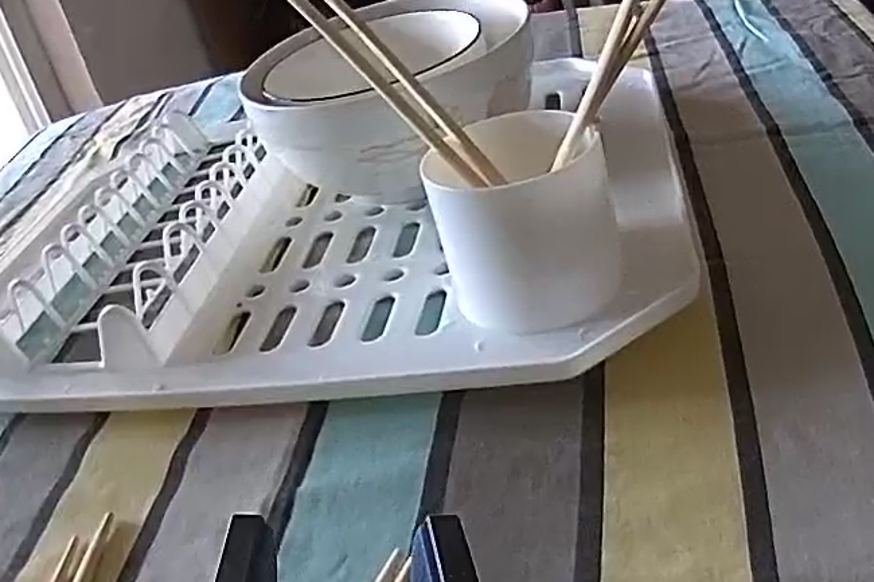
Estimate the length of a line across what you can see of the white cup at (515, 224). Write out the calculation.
Physical size: about 6.2 cm
Endpoints: (440, 239), (612, 205)
Apparent size = sqrt((612 - 440)^2 + (239 - 205)^2) = 175 px
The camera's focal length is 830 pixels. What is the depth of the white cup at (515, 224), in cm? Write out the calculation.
Depth = focal length * physical size / apparent size = 830 * 6.2 / 175 = 29.4 cm
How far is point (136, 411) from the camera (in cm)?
34.4
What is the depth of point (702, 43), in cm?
49.3
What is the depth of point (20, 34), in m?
1.26
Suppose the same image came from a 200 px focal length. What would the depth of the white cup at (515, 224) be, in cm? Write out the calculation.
Depth = focal length * physical size / apparent size = 200 * 6.2 / 175 = 7.1 cm
